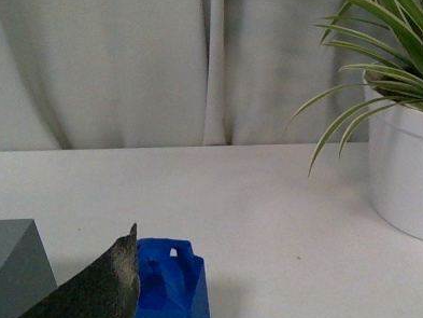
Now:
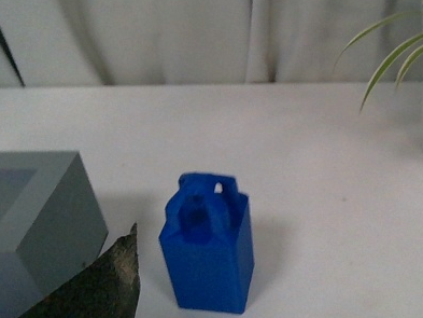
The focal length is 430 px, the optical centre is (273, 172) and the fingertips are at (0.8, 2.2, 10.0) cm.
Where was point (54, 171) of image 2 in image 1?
[6, 240]
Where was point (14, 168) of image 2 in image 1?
out of view
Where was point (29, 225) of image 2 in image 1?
out of view
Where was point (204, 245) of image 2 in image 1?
[159, 310]
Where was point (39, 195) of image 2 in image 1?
out of view
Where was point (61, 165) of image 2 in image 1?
[15, 233]
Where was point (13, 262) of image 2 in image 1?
out of view
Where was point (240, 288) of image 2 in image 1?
out of view
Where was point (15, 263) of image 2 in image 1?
out of view
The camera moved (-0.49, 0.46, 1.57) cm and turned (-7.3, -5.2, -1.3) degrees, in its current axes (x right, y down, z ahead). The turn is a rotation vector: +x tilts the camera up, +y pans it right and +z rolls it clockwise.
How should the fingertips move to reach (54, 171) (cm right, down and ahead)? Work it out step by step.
Same point in image 1: (6, 240)
Lens distortion: small
Corrected for the turn = (6, 240) rotated by (7.3, 5.2, 1.3) degrees = (59, 177)
Parallax in y = 177 − 171 = 6 px, too small to triangulate
Depth by eye ≈ 27.2 cm
Right of the camera ≈ -14.0 cm
Down from the camera ≈ 0.0 cm
From the fingertips = (right, down, depth) − fingertips = (-14.0, 0.0, 27.2) − (0.8, 2.2, 10.0) = (-14.8, -2.2, 17.2) cm
Would the fingertips close on that exact spot? no
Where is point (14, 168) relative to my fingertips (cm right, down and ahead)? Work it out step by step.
Same point in image 1: out of view, so can't triangulate
Depth by eye ≈ 27.6 cm
Right of the camera ≈ -16.8 cm
Down from the camera ≈ -0.2 cm
From the fingertips = (right, down, depth) − fingertips = (-16.8, -0.2, 27.6) − (0.8, 2.2, 10.0) = (-17.6, -2.4, 17.6) cm
Would the fingertips close on that exact spot? no
